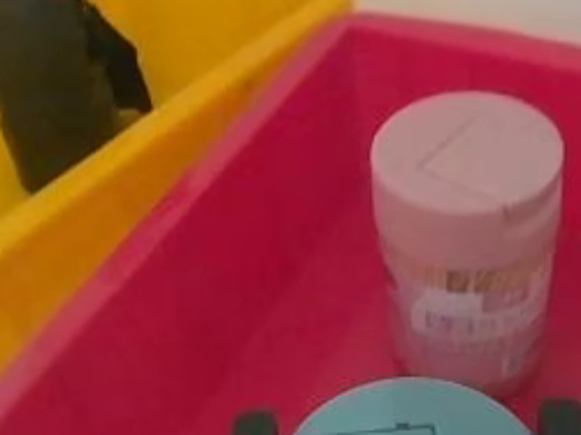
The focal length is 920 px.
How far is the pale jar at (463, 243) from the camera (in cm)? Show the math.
Actual span ≈ 4.5 cm
Edges: (379, 243), (556, 243)
Span in pixels = 556 - 379 = 177 px
Depth = focal length · actual span / span in pixels = 920 · 4.5 / 177 = 23.4 cm
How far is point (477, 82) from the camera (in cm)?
28.9
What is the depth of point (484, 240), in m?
0.216
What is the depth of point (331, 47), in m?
0.294
